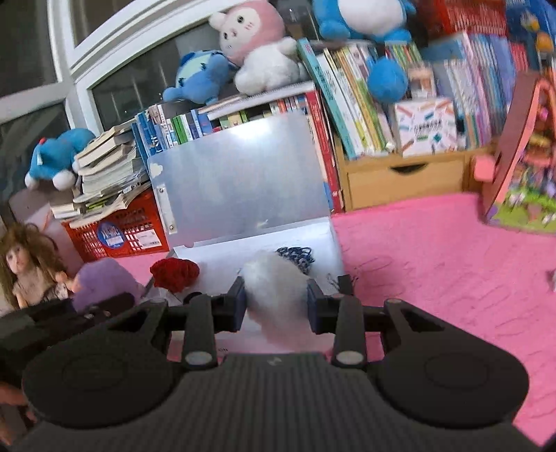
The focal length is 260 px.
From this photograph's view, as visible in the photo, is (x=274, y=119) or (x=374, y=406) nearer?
(x=374, y=406)

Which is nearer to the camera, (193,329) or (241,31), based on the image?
(193,329)

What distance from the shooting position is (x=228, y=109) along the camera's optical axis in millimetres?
439

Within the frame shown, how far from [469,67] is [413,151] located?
0.219m

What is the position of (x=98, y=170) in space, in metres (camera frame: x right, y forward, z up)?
(-0.396, 0.475, 0.115)

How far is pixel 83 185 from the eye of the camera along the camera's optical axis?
0.506 m

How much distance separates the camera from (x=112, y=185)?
1.462ft

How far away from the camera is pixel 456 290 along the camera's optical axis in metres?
0.247

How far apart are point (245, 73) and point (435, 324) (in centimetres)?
51.0

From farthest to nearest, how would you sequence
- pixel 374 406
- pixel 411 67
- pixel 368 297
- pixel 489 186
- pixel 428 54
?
pixel 428 54 > pixel 411 67 > pixel 489 186 > pixel 368 297 > pixel 374 406

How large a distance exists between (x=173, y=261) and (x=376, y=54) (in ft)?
1.641

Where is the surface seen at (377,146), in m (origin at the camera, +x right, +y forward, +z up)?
(0.201, 0.469, 0.147)

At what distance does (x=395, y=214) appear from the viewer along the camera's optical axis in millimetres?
424

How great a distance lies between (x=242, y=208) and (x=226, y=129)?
15.1 cm

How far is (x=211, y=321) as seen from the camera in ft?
0.249

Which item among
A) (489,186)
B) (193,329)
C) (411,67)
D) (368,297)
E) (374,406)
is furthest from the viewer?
(411,67)

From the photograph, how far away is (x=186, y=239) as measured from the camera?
481 mm

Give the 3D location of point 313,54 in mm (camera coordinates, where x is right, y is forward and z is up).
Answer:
(68, 389, 297)

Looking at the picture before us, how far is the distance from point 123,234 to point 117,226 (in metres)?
0.023

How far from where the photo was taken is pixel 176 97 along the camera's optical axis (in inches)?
18.14

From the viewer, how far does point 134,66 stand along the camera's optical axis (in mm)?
627

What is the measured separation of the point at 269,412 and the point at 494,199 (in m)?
0.428
